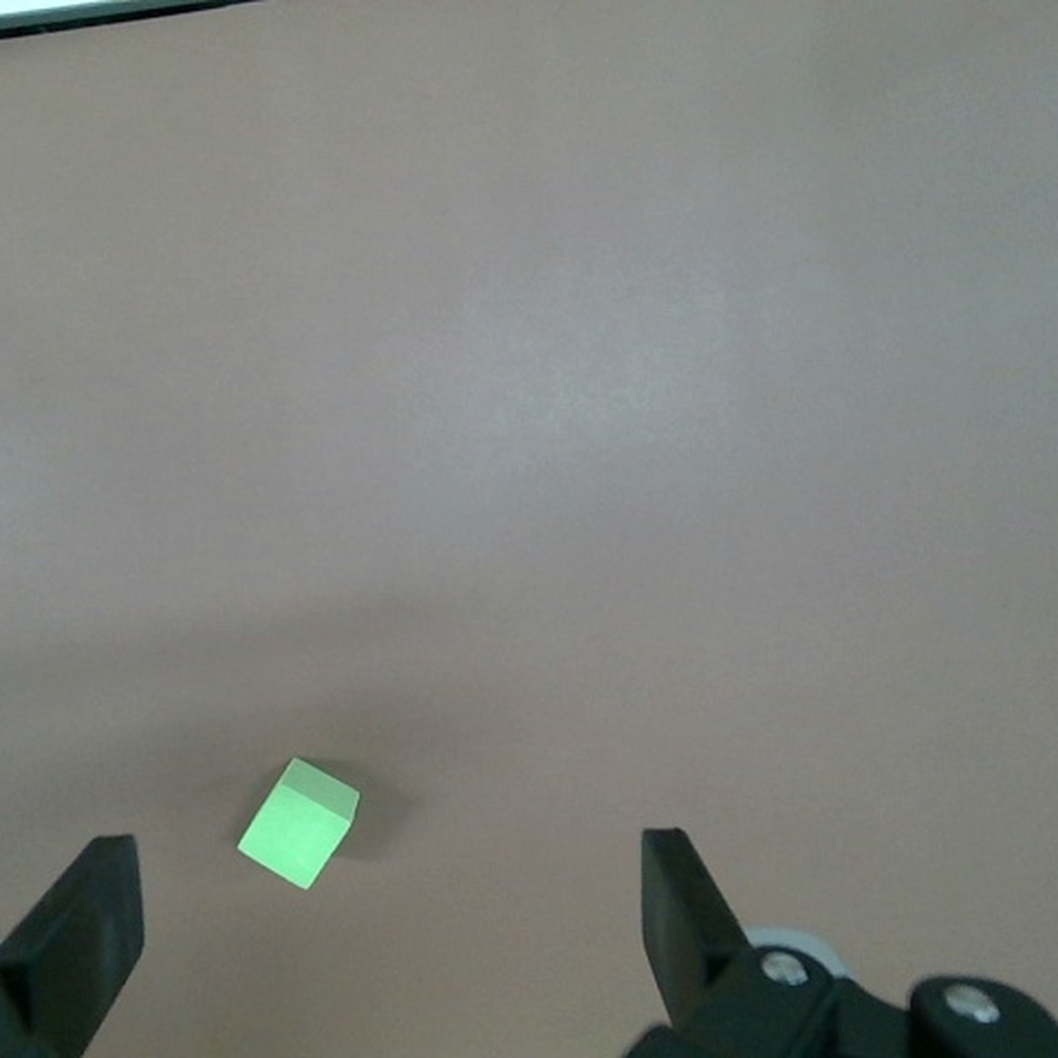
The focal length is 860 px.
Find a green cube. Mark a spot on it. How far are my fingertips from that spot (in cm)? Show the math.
Where the fingertips would meet: pixel (394, 843), depth ≈ 16.4 cm
Green cube: pixel (298, 823), depth ≈ 61.1 cm
Ahead = object depth - fingertip depth = 61.1 - 16.4 = 44.7 cm
Right of the fingertips ≈ -9.8 cm
Down from the fingertips ≈ 14.9 cm
Distance = √(ahead² + right² + down²) = √(44.7² + (-9.8)² + 14.9²) = 48.1 cm
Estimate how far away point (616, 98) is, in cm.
63.0
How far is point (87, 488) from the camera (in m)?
0.651
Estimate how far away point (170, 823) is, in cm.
66.7
